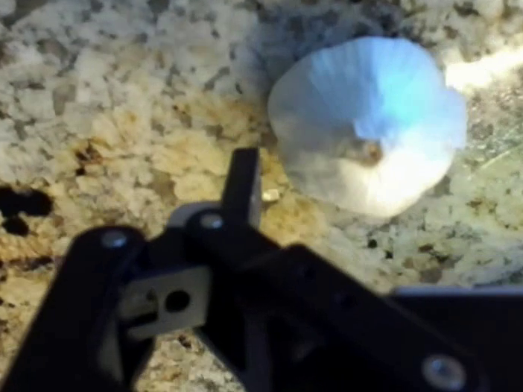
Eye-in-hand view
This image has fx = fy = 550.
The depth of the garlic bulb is 0.151 m.
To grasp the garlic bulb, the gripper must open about 0.059 m.
